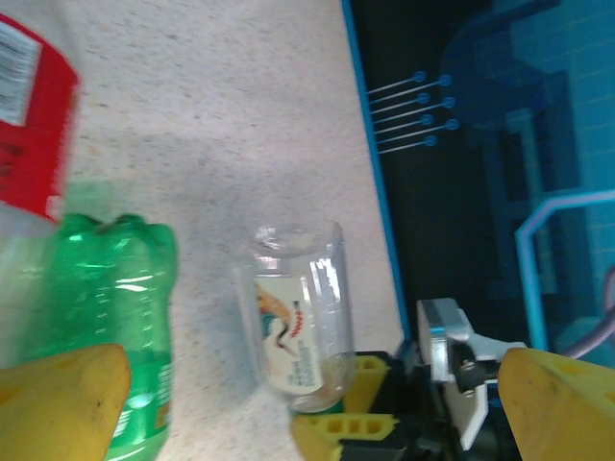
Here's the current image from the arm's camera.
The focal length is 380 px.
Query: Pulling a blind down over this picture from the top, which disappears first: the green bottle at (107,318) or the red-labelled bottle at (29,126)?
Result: the red-labelled bottle
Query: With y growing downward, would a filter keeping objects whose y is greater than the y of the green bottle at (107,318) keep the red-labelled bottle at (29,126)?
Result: no
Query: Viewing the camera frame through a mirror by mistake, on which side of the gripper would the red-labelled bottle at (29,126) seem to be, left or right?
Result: right
